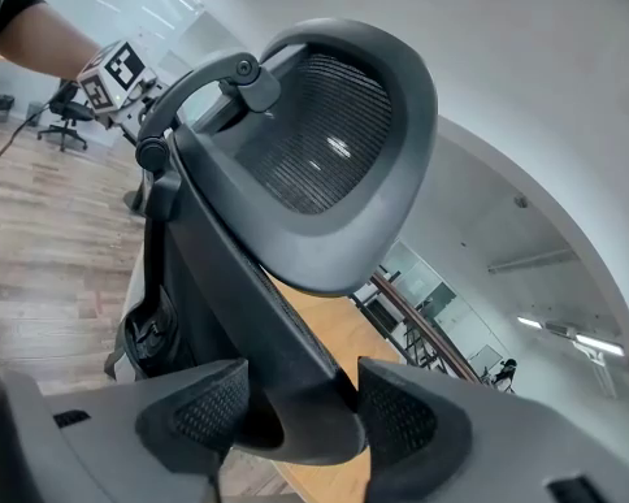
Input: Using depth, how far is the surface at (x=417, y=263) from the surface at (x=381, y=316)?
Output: Approx. 1.94 m
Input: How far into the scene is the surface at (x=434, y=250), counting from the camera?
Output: Approx. 4.66 m
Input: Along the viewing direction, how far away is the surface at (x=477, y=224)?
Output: Approx. 3.17 m
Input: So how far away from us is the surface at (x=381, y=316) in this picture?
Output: Approx. 5.33 m
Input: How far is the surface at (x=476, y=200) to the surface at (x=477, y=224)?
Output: Approx. 0.61 m
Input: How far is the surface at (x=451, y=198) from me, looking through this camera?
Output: Approx. 3.26 m
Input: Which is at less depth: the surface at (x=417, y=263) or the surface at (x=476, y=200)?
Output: The surface at (x=476, y=200)
